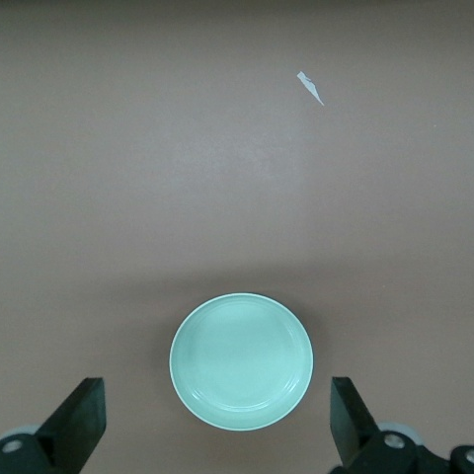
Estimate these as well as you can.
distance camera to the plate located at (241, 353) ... 54.2 cm.
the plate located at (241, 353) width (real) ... 19.6 cm.
